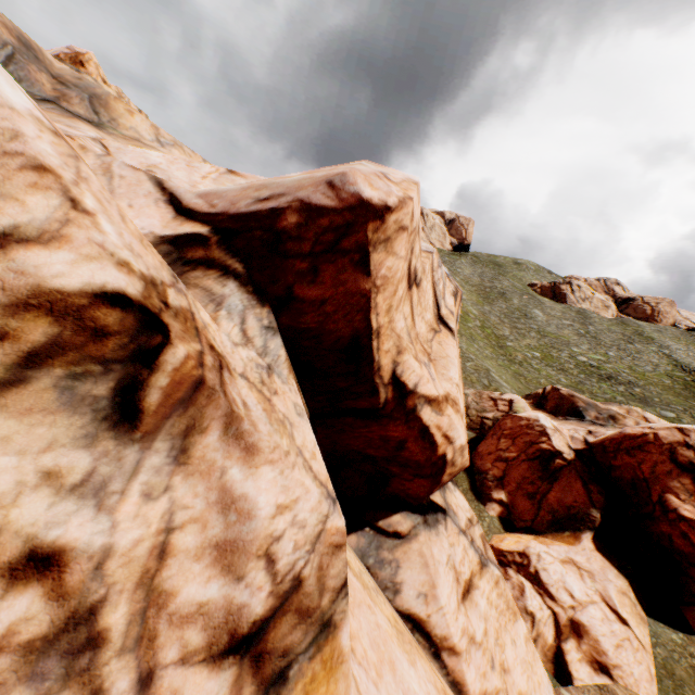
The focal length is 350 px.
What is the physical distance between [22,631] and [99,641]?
638mm

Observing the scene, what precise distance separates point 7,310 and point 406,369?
264 inches

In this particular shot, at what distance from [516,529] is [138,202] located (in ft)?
65.5

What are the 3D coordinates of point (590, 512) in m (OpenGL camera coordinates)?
(11.35, -7.69, -16.25)

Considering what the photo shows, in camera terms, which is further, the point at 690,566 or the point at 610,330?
the point at 610,330

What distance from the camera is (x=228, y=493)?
14.2ft

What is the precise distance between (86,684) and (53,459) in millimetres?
2055

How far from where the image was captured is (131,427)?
3.68 metres

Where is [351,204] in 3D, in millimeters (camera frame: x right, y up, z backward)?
(67, 2515, -6121)

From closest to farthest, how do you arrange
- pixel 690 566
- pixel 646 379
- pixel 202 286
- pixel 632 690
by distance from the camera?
pixel 202 286 < pixel 632 690 < pixel 690 566 < pixel 646 379

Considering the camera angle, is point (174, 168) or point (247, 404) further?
point (174, 168)

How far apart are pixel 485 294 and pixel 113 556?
6998cm

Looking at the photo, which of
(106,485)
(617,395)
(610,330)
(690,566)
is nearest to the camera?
(106,485)

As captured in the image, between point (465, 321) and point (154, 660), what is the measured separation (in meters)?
48.5

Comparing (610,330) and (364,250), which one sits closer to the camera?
(364,250)

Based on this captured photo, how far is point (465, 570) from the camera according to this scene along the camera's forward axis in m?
9.91

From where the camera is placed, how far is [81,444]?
3416 millimetres

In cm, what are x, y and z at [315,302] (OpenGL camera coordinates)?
(-62, 87, -669)

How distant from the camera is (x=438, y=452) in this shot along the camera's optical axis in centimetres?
889

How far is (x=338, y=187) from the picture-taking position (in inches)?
246

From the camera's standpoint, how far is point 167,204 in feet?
20.8

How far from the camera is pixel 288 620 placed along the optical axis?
4543mm

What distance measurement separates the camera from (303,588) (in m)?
4.80
